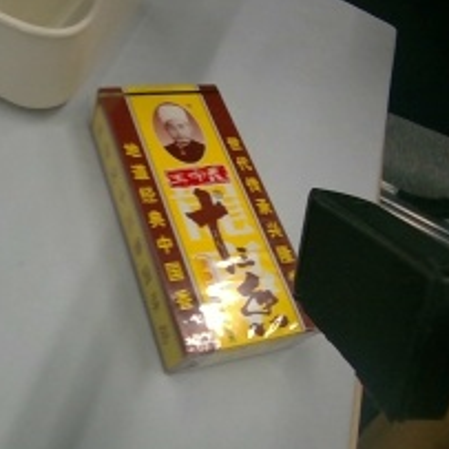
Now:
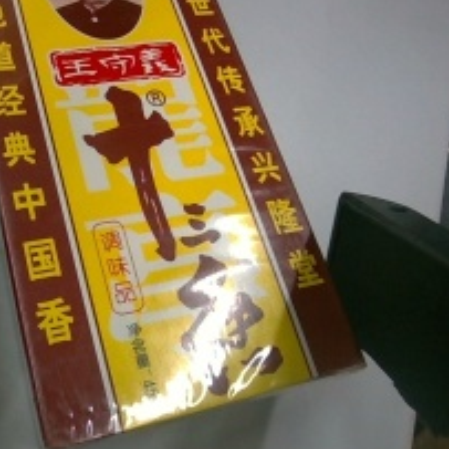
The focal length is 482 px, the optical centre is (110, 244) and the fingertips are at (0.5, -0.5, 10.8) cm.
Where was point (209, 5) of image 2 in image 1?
[239, 144]
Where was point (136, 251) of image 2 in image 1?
[216, 269]
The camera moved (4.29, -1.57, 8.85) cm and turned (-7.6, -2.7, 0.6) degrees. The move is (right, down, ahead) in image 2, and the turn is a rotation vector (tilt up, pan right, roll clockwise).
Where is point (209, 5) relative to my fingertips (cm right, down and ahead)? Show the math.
In image 1: (239, 144)
Lens distortion: small
Without the rotation = (239, 144) rotated by (7.6, 2.7, -0.6) degrees = (268, 71)
Shift in y = 71 − 5 = 66 px
Pixels from centre = 71 − 244 = -173 px
Depth = (focal length × move down − pixels from centre × move ahead) / shift = (482 × (-1.57) − (-173) × 8.85) / 66 = (-756.74 − (-1531.05)) / 66 = 774.31 / 66 = 11.7 cm
Right of the camera = (x − centre x) × depth / focal length = (209 − 110) × 11.7 / 482 = 2.4 cm
Down from the camera = (y − centre y) × depth / focal length = (5 − 244) × 11.7 / 482 = -5.8 cm
Offset = (right, down, depth) − fingertips = (2.4, -5.8, 11.7) − (0.5, -0.5, 10.8) = (1.9, -5.3, 0.9) cm
If I closed now, would that point be between the fingertips? no
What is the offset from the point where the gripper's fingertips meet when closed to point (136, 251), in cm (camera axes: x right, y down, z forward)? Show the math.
In image 1: (216, 269)
Lens distortion: small
Without the rotation = (216, 269) rotated by (7.6, 2.7, -0.6) degrees = (240, 204)
Shift in x = 240 − 136 = 104 px
Pixels from centre = 240 − 110 = 130 px
Depth = (focal length × move right − pixels from centre × move ahead) / shift = (482 × 4.29 − 130 × 8.85) / 104 = (2067.78 − 1150.5) / 104 = 917.28 / 104 = 8.8 cm
Right of the camera = (x − centre x) × depth / focal length = (136 − 110) × 8.8 / 482 = 0.5 cm
Down from the camera = (y − centre y) × depth / focal length = (251 − 244) × 8.8 / 482 = 0.1 cm
Offset = (right, down, depth) − fingertips = (0.5, 0.1, 8.8) − (0.5, -0.5, 10.8) = (0.0, 0.6, -2.0) cm
If I closed now, would that point be between the fingertips? yes
